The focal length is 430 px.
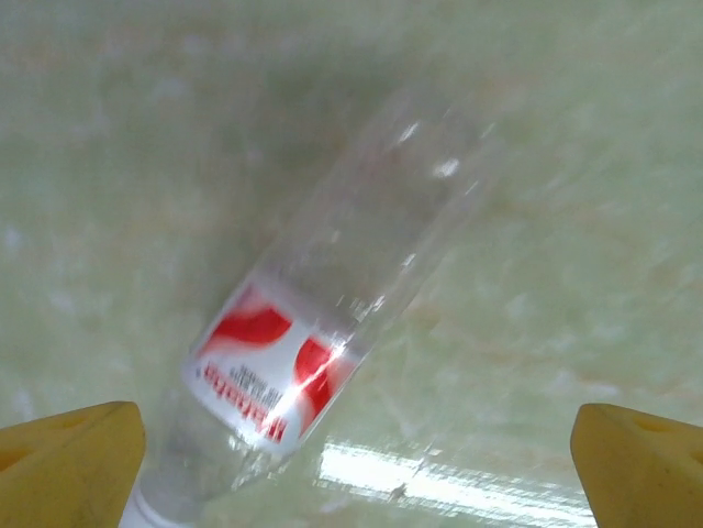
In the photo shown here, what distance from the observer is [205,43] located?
0.22m

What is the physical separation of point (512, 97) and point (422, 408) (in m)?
0.17

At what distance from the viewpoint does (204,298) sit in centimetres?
22.3

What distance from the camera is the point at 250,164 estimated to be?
0.735 feet

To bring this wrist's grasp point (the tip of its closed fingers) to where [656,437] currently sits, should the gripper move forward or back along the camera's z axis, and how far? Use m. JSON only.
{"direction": "back", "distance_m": 0.022}

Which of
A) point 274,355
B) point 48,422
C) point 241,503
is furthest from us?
point 241,503

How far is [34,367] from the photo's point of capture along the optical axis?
8.76 inches

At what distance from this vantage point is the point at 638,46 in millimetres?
226

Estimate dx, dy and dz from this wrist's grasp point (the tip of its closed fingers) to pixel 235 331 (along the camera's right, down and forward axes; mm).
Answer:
(-45, -4, 70)

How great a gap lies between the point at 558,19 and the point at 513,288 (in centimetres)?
14.4

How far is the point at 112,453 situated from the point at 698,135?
11.41 inches

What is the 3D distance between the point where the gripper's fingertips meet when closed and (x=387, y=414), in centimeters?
13.8

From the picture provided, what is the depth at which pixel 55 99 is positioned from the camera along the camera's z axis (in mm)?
223

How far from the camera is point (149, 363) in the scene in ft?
0.73

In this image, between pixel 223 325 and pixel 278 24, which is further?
pixel 278 24

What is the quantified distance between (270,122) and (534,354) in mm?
183

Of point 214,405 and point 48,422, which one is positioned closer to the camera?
point 48,422

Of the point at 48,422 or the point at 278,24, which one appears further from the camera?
the point at 278,24

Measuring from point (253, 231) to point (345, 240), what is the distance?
0.05 metres

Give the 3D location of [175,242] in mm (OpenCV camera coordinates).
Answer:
(-92, -11, 223)

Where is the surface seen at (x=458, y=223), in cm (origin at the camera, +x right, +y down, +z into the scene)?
(5.6, -2.1, 22.5)

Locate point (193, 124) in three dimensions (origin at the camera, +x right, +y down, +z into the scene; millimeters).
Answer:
(-82, -72, 224)

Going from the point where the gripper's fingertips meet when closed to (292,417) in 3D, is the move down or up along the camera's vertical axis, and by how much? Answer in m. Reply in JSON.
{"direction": "down", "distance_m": 0.028}

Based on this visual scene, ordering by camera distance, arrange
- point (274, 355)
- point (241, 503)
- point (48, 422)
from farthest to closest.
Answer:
point (241, 503)
point (274, 355)
point (48, 422)

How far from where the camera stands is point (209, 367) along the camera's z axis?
0.542 feet

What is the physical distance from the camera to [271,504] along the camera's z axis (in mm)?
223

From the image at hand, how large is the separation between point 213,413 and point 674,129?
0.27 meters
